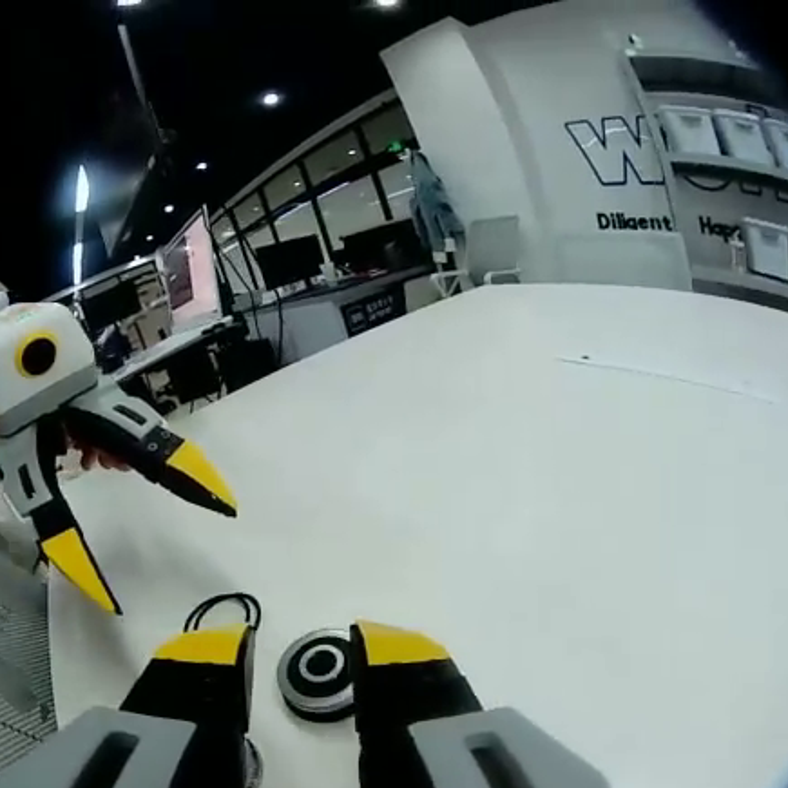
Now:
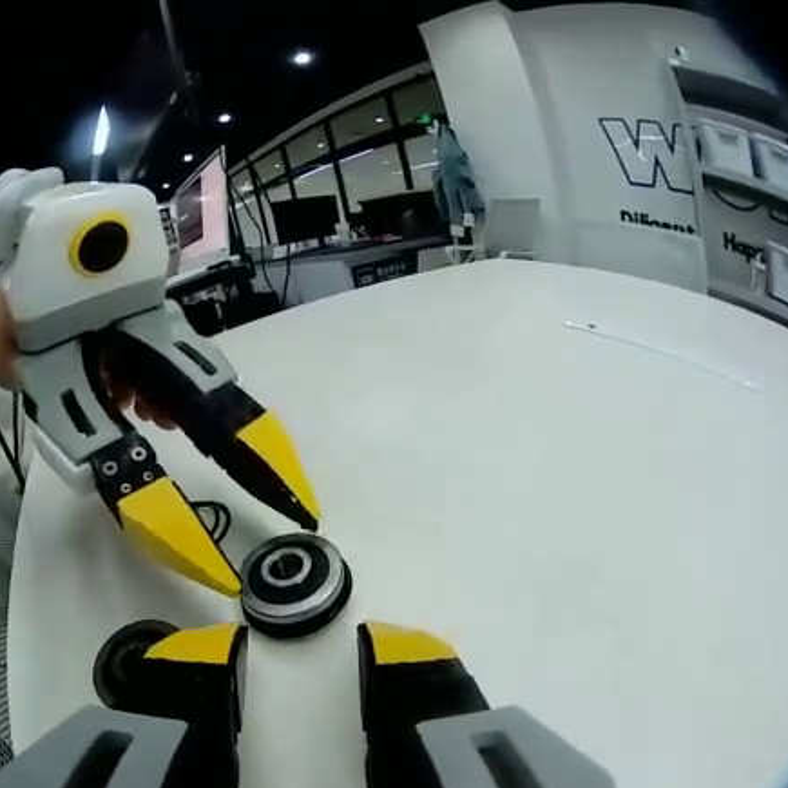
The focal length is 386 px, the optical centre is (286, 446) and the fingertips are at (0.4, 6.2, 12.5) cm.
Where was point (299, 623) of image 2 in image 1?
[336, 711]
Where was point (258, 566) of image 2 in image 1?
[295, 661]
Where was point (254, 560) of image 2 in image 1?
[292, 656]
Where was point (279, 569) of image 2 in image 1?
[315, 666]
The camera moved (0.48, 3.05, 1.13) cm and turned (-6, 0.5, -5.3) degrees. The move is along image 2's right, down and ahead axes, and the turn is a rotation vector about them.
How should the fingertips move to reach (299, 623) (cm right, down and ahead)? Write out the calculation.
In image 1: (336, 711)
Lens distortion: too large to triangulate
Depth ≈ 12.6 cm
Right of the camera ≈ 0.4 cm
Down from the camera ≈ 6.3 cm
From the fingertips = (right, down, depth) - fingertips = (0.4, 6.3, 12.6) - (0.4, 6.2, 12.5) = (0.0, 0.1, 0.1) cm
Between the fingers? yes
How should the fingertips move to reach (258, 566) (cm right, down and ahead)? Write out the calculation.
In image 1: (295, 661)
Lens distortion: too large to triangulate
Depth ≈ 14.6 cm
Right of the camera ≈ -1.1 cm
Down from the camera ≈ 4.7 cm
From the fingertips = (right, down, depth) - fingertips = (-1.1, 4.7, 14.6) - (0.4, 6.2, 12.5) = (-1.5, -1.5, 2.1) cm
Between the fingers? no
